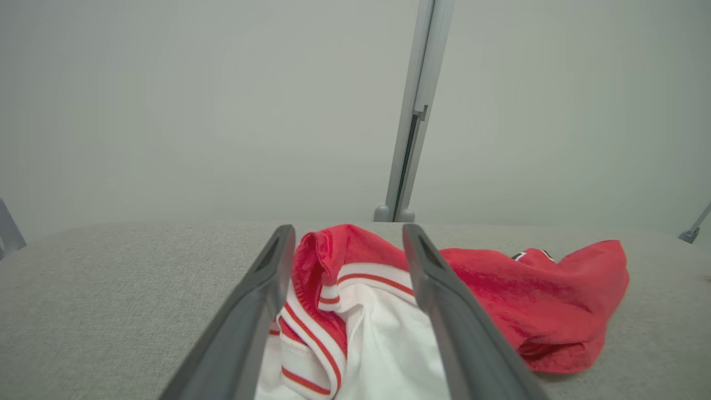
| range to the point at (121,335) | 20 cm |
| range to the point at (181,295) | 25 cm |
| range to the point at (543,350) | 20 cm |
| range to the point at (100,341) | 20 cm |
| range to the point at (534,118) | 64 cm |
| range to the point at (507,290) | 20 cm |
